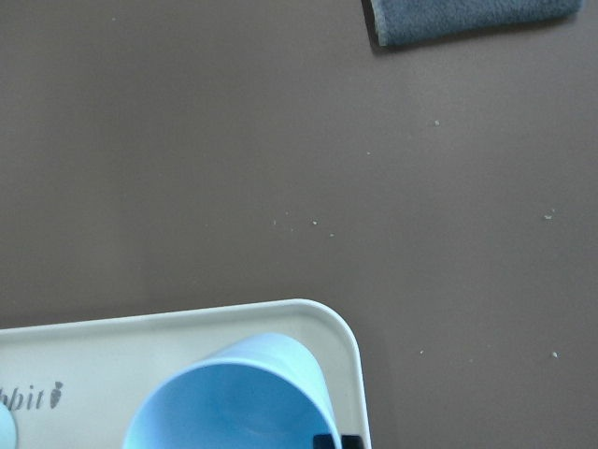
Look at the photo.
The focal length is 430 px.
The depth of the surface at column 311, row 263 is 10.4in.
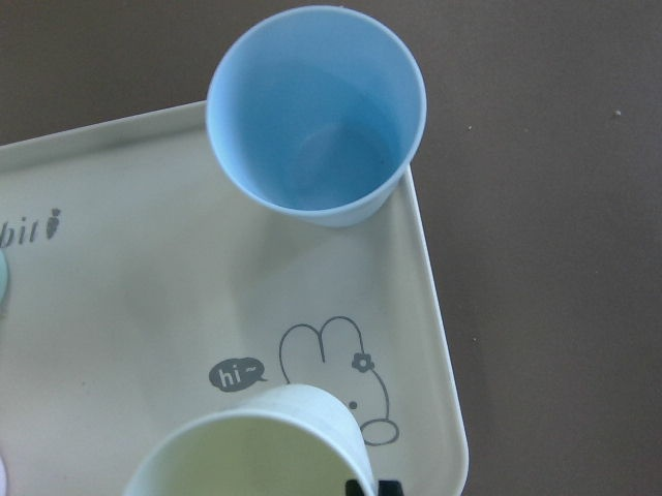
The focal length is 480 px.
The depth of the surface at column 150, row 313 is 9.9in.
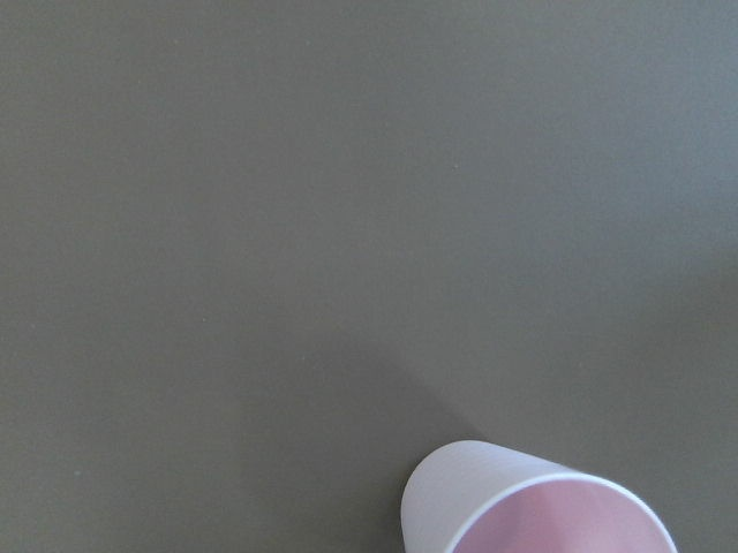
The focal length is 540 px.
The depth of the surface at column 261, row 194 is 8.9in.
